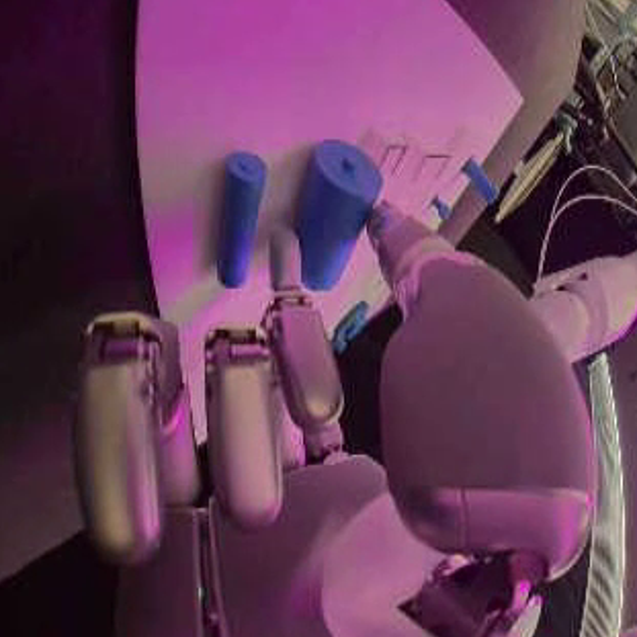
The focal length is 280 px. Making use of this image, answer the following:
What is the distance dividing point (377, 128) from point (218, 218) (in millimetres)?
92

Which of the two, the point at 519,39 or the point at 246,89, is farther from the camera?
the point at 519,39

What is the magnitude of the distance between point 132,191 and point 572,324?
1.467ft

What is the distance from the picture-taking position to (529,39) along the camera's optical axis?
0.482ft

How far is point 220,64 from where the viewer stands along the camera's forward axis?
66 mm

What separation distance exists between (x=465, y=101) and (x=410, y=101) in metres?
0.07

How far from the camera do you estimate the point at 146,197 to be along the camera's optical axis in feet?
0.26

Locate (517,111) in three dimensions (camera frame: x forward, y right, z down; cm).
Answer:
(25.8, 25.8, -21.9)

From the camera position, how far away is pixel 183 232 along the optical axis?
0.10 meters

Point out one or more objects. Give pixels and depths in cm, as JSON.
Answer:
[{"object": "thinner blue peg", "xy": [240, 214], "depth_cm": 9.5}, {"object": "thick blue cylinder", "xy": [336, 205], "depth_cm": 11.8}]

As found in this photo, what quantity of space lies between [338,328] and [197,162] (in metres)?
0.30

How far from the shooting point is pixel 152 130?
0.07 metres

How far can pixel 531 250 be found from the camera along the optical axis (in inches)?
79.75

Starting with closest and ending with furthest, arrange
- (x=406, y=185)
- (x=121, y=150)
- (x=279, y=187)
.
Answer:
(x=121, y=150) < (x=279, y=187) < (x=406, y=185)

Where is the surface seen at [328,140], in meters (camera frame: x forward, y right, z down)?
(0.118, 0.004, -0.067)

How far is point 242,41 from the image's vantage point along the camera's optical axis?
0.06 metres

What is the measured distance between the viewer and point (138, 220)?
87 millimetres

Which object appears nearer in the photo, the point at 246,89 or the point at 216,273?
the point at 246,89
